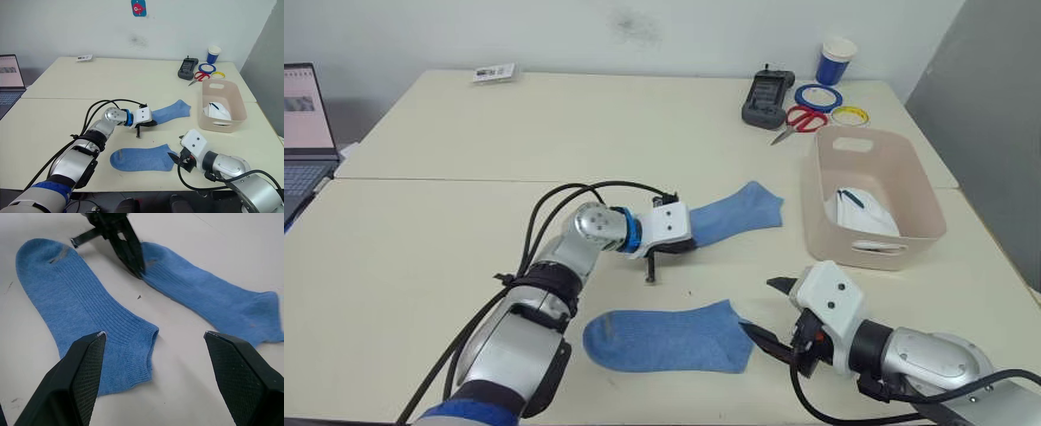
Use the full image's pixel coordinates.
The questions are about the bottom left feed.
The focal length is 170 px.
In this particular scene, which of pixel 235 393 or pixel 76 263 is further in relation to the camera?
pixel 76 263

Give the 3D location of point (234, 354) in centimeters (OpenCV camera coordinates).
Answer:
(3.8, 1.5, 7.2)

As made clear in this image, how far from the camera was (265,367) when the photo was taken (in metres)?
0.063

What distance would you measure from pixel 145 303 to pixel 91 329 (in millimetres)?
72

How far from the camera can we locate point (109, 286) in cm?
22.0

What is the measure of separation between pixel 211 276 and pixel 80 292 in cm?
17.7

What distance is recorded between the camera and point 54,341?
17.2cm

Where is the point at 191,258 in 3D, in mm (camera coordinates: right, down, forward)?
(76, -94, 273)

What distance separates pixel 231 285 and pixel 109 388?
8.14 inches

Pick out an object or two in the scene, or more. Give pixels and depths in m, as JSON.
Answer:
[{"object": "cuff", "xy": [142, 346], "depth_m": 0.175}]

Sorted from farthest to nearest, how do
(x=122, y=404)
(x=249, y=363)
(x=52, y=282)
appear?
(x=52, y=282) > (x=122, y=404) > (x=249, y=363)

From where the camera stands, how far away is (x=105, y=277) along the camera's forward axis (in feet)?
0.744

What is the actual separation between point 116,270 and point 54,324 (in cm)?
10.8

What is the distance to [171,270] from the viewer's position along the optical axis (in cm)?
23.6

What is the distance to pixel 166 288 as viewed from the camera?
0.728 ft

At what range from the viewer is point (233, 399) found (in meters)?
0.074

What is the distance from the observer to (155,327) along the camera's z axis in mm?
177

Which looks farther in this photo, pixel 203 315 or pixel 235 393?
pixel 203 315
